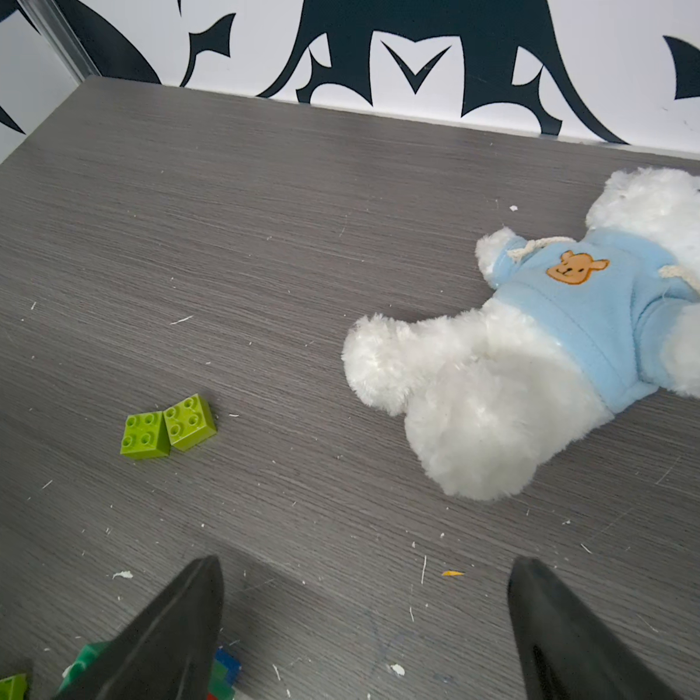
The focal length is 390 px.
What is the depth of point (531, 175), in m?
0.428
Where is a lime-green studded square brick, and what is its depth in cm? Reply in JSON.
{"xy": [189, 419], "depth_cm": 32.4}
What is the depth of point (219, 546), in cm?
29.9
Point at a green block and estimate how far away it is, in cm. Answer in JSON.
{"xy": [146, 443], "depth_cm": 32.0}
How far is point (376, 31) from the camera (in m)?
0.462
